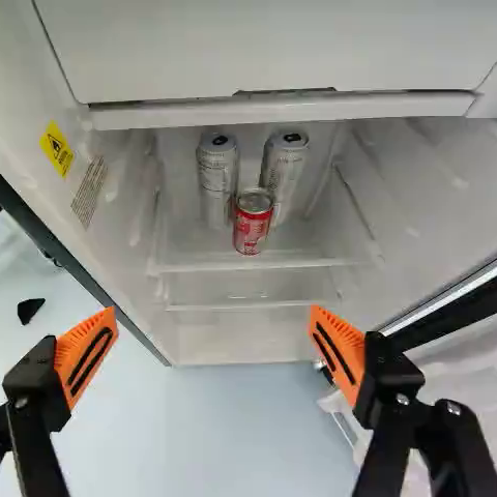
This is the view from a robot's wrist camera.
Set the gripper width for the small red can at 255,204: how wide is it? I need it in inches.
1.9 inches
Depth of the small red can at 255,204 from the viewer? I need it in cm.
35.0 centimetres
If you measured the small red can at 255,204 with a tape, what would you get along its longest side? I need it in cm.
10.7 centimetres
